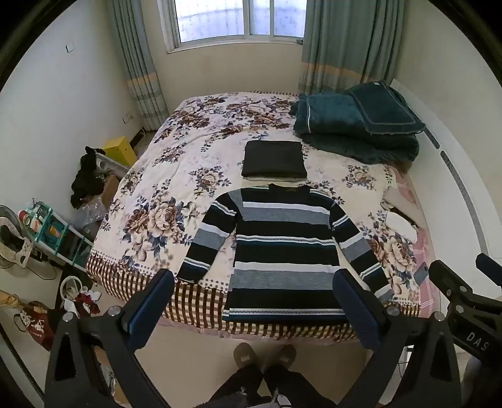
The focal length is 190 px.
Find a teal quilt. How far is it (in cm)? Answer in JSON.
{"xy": [358, 125], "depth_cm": 84.2}
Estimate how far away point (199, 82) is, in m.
1.58
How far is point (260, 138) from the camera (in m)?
1.08
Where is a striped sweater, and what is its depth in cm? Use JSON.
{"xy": [282, 247], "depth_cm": 72.8}
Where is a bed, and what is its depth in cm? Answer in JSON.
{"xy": [147, 238], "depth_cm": 76.2}
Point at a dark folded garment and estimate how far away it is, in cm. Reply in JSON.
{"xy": [274, 158], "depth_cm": 87.3}
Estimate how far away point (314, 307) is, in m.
0.61
